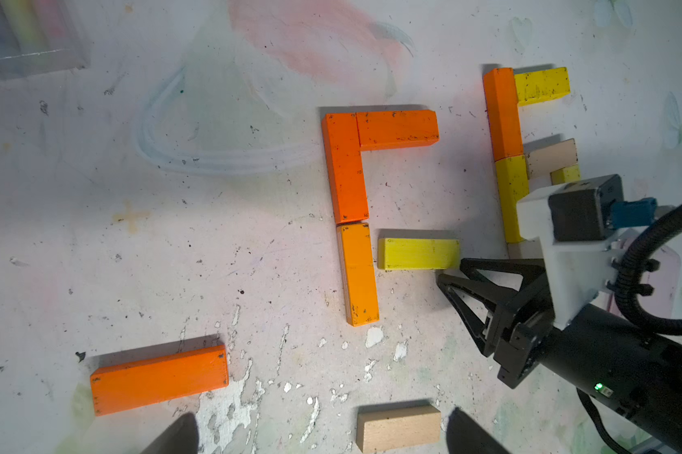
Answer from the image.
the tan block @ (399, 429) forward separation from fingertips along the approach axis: 0.106 m
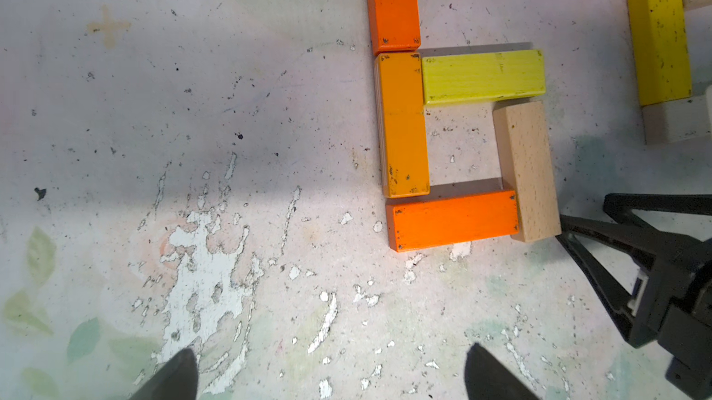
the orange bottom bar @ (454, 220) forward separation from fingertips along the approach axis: 0.109 m
